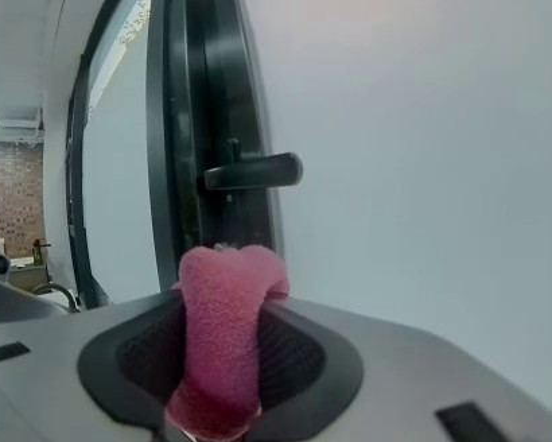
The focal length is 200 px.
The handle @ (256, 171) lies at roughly 16.7 centimetres from the camera.
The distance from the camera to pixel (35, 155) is 168.5 centimetres.
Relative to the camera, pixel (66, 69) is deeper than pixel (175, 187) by 69.6 centimetres.
